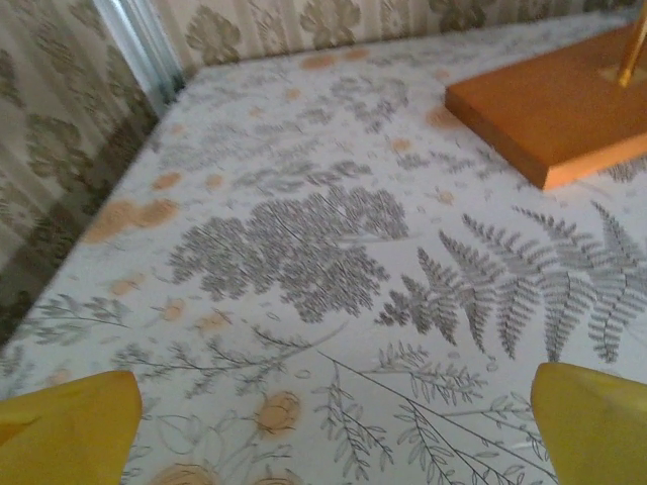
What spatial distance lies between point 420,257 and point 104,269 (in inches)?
8.20

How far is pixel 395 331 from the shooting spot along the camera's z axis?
7.70 inches

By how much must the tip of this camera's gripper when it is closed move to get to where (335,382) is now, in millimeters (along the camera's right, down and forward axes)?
(2, 31, 91)

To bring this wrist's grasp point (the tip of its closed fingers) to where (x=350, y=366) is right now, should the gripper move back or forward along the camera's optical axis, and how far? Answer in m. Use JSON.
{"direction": "forward", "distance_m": 0.095}

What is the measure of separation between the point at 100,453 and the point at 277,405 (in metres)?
0.109

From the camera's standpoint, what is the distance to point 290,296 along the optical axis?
0.728ft

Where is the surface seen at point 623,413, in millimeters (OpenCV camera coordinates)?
(50, 29, 66)

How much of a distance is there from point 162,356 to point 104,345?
4.0 centimetres

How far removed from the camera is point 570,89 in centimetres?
27.3

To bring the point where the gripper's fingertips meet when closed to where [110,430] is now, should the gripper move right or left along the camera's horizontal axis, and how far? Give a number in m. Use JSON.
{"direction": "left", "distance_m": 0.048}

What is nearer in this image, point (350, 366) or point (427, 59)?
point (350, 366)

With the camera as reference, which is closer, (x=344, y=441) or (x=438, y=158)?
(x=344, y=441)

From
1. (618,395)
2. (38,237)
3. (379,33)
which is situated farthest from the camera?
(379,33)

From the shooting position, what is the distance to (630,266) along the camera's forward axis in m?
0.195

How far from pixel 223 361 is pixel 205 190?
0.148 metres

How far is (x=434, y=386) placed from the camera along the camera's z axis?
0.175 m

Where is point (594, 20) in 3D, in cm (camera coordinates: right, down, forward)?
(25.2, -21.0, 36.7)

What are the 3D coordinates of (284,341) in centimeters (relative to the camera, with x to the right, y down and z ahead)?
(-2.2, 5.1, 20.4)

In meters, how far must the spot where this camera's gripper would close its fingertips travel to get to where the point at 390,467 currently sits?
0.088

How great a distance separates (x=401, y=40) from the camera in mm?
416

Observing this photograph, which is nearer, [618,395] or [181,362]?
[618,395]

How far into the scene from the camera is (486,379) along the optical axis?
0.566 feet

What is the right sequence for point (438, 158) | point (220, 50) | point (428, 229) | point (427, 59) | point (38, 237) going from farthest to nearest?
point (220, 50), point (427, 59), point (38, 237), point (438, 158), point (428, 229)

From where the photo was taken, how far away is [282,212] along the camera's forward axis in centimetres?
27.0

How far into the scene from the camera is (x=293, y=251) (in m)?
0.245

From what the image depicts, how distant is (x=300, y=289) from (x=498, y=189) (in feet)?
0.455

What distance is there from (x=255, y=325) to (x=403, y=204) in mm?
119
